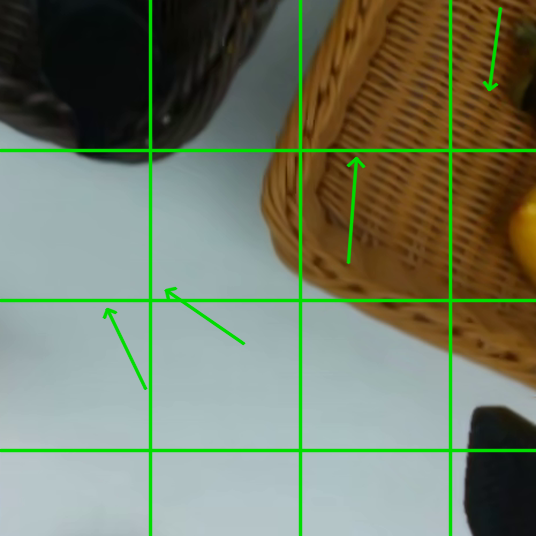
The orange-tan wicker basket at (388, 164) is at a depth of 32.5 centimetres.
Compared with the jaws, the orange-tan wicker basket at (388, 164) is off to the right.
